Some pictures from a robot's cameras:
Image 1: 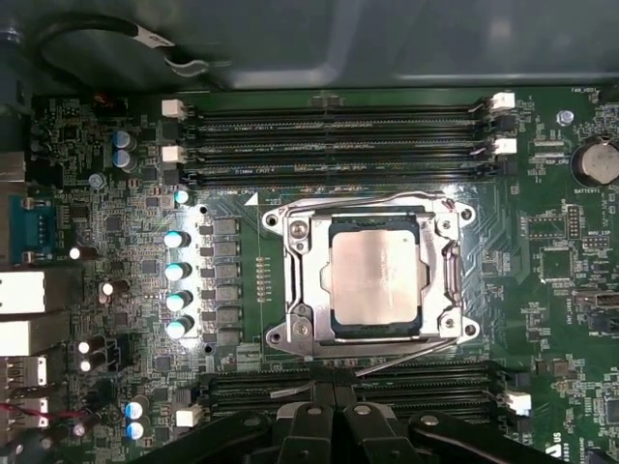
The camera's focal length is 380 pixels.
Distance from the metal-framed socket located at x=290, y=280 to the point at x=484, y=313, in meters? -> 0.097 m
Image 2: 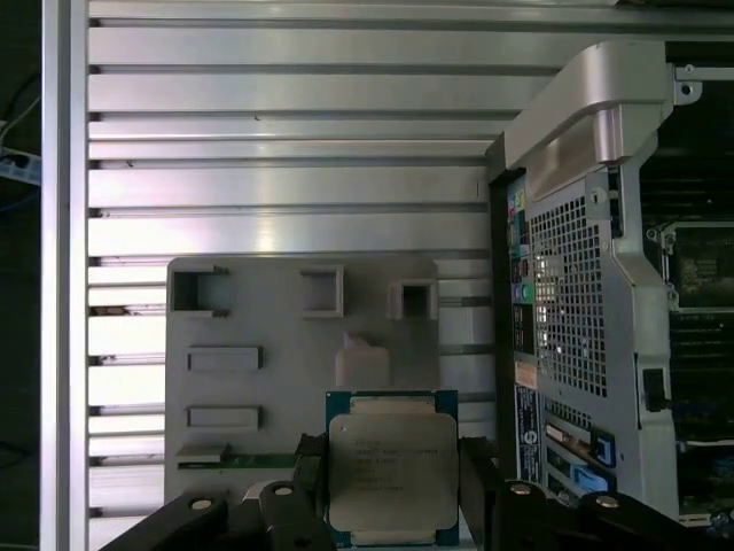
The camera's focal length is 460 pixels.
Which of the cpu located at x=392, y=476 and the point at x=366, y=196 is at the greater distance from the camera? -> the point at x=366, y=196
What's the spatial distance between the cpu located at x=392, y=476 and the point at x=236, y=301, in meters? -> 0.251 m
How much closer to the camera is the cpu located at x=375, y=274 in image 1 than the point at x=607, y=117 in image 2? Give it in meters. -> 0.045 m
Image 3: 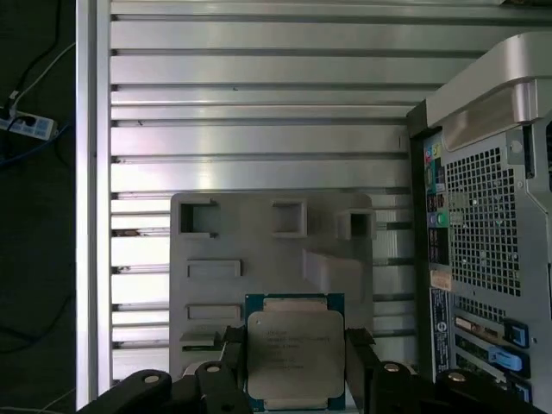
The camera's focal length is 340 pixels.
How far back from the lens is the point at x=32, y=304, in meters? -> 1.136 m
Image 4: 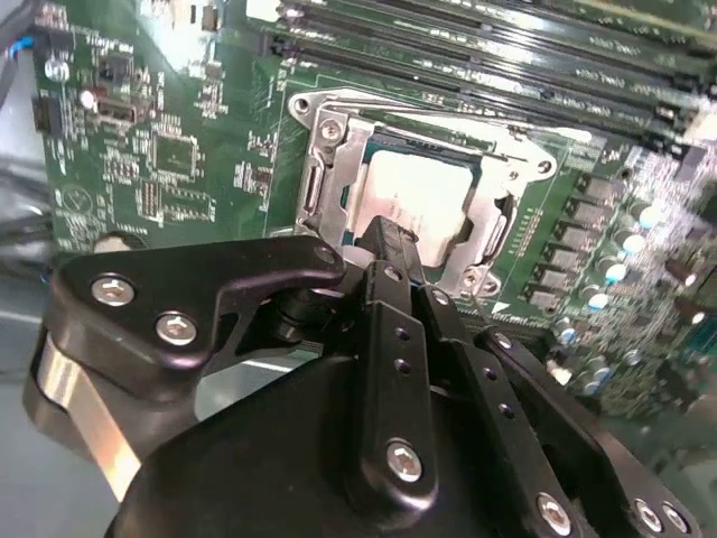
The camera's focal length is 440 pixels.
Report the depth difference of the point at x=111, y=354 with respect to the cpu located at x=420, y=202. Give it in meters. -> -0.107 m
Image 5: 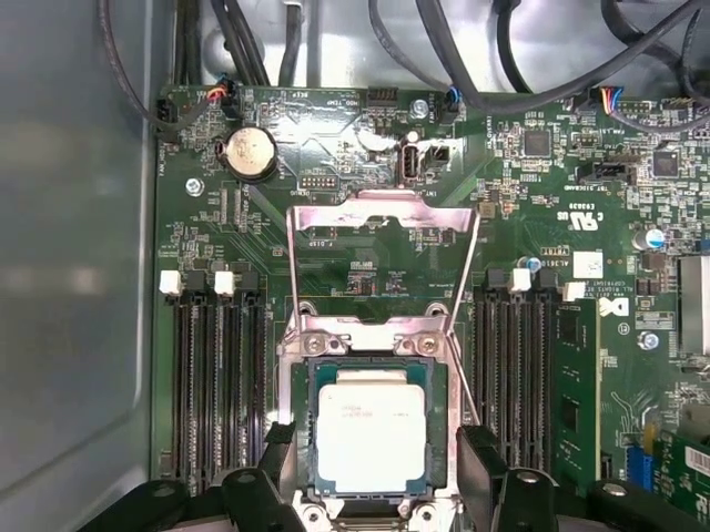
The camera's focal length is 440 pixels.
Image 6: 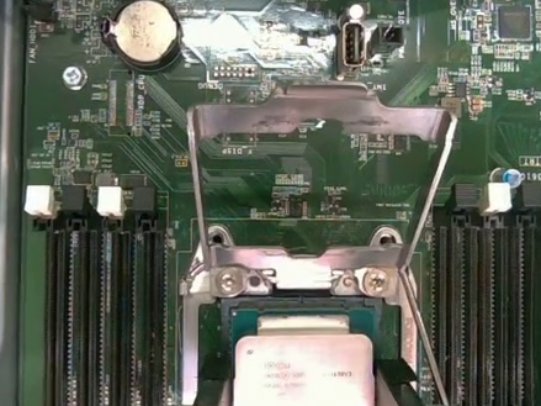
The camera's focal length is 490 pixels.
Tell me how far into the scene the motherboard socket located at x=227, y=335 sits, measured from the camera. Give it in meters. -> 0.156 m
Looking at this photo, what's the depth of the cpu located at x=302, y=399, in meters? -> 0.147 m
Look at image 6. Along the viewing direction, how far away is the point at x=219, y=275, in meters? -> 0.155 m
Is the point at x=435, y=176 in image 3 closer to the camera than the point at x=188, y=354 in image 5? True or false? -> false
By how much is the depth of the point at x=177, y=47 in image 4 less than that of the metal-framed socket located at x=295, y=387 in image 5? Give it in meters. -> 0.029 m
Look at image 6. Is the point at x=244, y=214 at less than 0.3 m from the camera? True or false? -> true
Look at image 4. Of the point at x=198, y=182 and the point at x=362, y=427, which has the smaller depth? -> the point at x=362, y=427
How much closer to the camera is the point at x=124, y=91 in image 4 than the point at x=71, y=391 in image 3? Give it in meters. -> 0.969 m
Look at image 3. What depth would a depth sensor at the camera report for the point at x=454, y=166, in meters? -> 0.315 m
